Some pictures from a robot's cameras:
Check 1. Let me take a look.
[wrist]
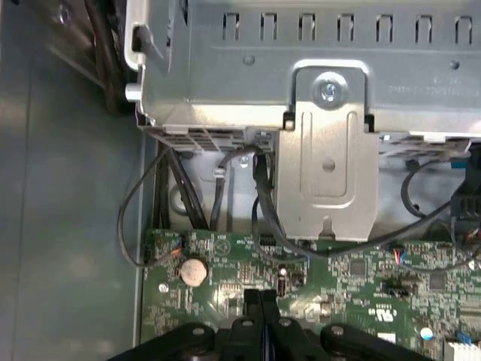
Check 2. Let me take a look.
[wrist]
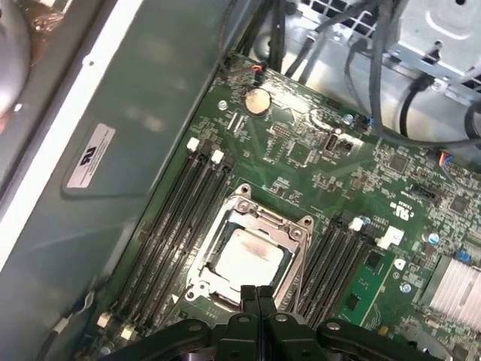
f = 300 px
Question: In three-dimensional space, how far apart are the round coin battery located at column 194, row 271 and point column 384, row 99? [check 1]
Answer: Somewhere around 168 millimetres.

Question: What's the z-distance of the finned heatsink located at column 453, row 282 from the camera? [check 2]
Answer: Somewhere near 225 millimetres.

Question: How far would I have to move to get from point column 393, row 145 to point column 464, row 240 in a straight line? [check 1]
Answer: They're about 101 millimetres apart.

